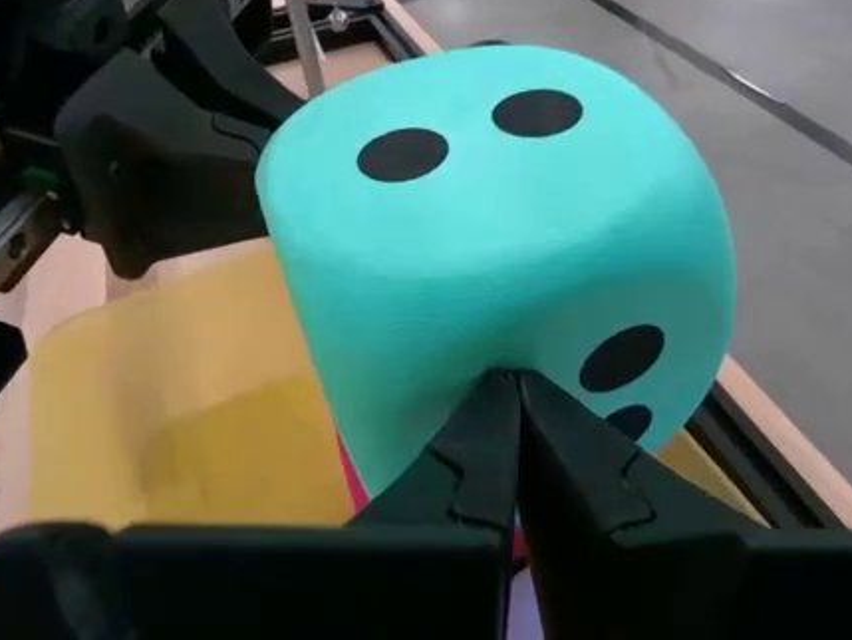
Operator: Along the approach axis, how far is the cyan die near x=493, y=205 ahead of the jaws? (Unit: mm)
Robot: 10 mm
